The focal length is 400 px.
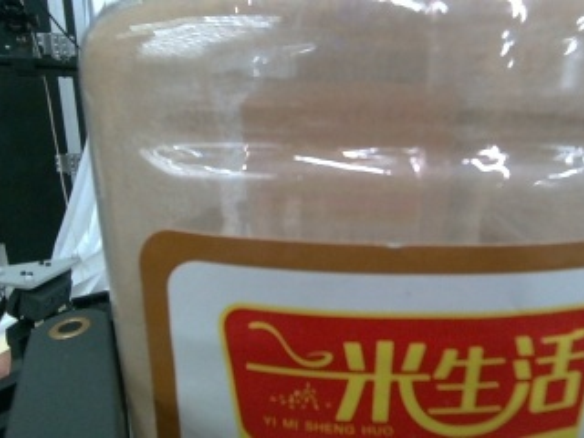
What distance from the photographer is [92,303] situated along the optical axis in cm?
43.8

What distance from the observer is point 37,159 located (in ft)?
5.20

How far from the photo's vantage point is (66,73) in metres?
1.01

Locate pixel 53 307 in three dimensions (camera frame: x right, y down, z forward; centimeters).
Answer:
(-23.4, 8.7, 40.2)

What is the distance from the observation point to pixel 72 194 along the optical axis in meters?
1.63

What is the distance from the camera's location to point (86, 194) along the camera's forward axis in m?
1.62

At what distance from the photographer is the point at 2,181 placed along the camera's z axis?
1560 mm

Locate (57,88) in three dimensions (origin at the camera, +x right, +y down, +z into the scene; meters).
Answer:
(-0.893, -0.500, 1.555)

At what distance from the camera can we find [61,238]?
1611 millimetres

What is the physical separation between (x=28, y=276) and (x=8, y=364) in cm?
7.9

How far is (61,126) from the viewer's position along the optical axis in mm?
1590

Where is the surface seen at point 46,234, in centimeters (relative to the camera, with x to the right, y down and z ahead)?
(-99.4, 6.3, 165.8)

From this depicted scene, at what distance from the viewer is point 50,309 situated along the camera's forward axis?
0.40 meters
